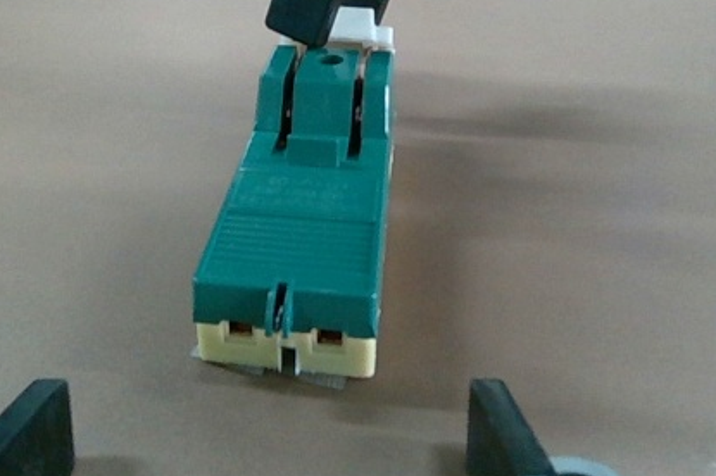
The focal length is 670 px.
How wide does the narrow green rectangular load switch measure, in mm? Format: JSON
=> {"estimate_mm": 43}
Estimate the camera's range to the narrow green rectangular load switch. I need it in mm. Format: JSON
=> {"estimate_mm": 156}
